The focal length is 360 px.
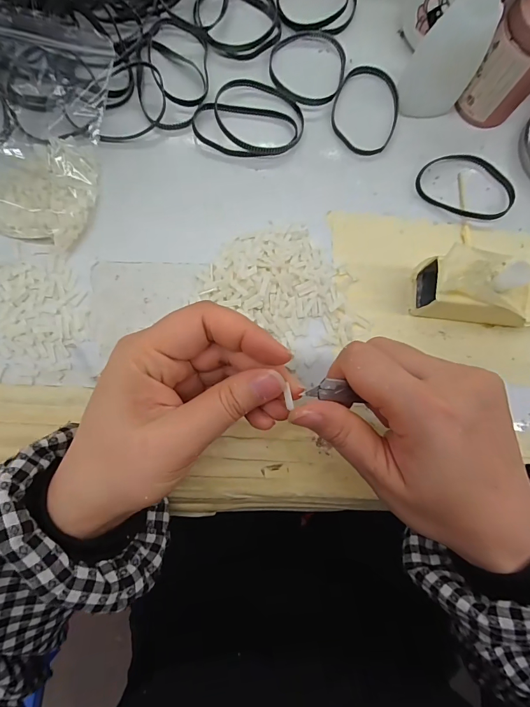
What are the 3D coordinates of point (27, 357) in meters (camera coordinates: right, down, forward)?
(-0.152, 0.003, 0.225)

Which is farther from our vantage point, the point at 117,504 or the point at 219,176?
the point at 219,176

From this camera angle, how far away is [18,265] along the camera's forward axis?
0.767ft

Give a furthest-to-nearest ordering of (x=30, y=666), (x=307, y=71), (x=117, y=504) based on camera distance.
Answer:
(x=307, y=71)
(x=30, y=666)
(x=117, y=504)

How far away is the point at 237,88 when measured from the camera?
0.268 m

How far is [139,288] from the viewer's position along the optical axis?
242 mm

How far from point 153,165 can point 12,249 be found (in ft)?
0.363

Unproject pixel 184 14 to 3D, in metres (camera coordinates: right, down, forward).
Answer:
(-0.059, -0.245, 0.275)

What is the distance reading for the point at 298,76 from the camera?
0.277 m

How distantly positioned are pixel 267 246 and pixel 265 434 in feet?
0.412

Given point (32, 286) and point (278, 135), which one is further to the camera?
point (278, 135)

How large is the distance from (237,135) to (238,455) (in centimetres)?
21.9

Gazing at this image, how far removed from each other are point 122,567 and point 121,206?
22.3 centimetres

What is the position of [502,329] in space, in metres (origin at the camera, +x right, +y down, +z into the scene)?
(0.165, -0.016, 0.263)

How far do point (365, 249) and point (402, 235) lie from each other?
30 mm

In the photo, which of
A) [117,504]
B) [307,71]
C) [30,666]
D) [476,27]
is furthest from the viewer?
[307,71]

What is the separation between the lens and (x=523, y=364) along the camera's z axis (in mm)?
260

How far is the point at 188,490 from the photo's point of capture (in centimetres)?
21.8

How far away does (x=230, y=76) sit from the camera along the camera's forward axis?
10.65 inches

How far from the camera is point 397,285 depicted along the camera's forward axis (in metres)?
0.261

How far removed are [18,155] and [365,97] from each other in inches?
9.72

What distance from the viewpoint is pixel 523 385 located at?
25.7cm

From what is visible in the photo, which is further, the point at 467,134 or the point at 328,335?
the point at 467,134
